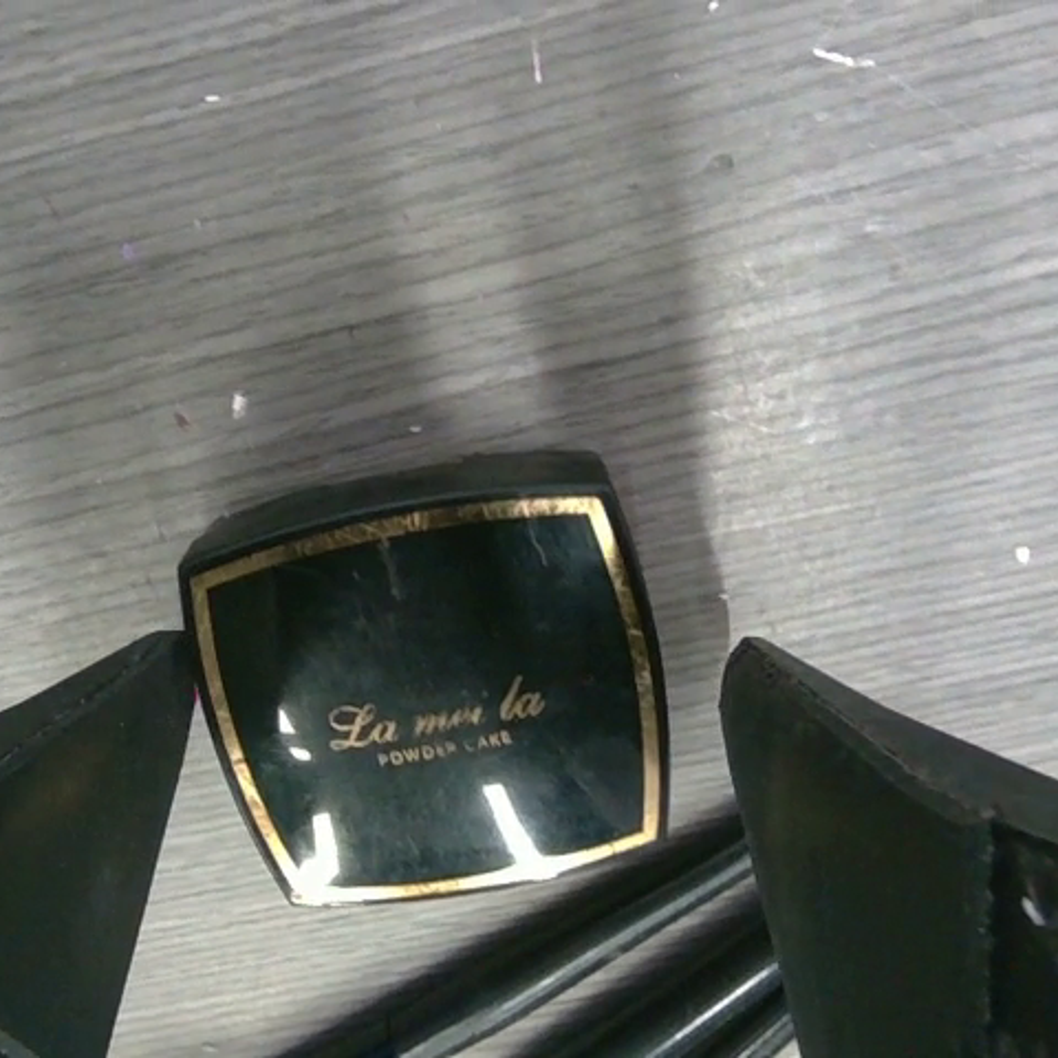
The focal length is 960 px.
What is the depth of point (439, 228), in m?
0.133
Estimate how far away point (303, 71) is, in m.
0.125
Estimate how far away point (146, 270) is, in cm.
13.4
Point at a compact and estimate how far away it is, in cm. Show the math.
Pixel: (419, 605)
Opposite edges: (210, 726), (653, 639)
Apparent size = √((653 − 210)² + (726 − 639)²) = 451 px
Physical size ≈ 6.5 cm
Depth = focal length × physical size ÷ apparent size = 960 × 6.5 ÷ 451 = 13.8 cm
